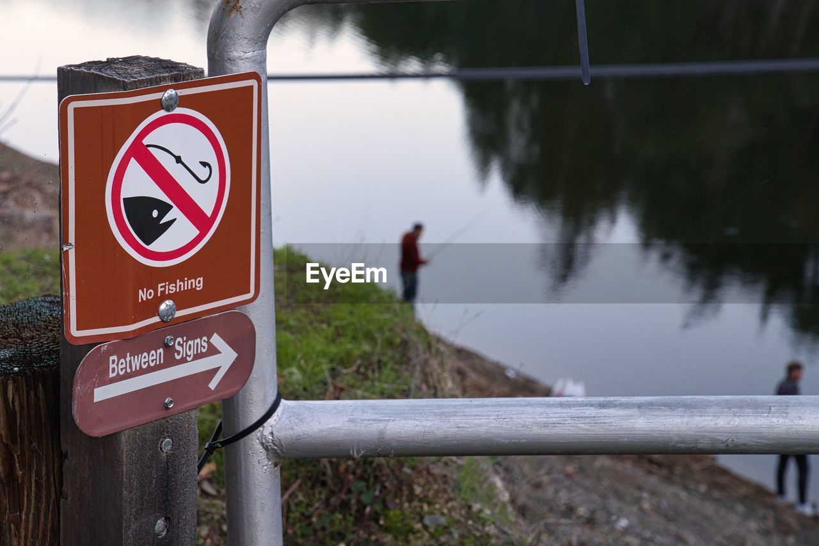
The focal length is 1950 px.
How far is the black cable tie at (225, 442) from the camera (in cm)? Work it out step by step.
Edge pixels: (198, 461), (281, 397)
Actual span ≈ 13.3 cm
Apparent span = √((281 - 198)² + (461 - 397)²) = 105 px
Depth = focal length · actual span / apparent span = 1950 · 13.3 / 105 = 247.0 cm
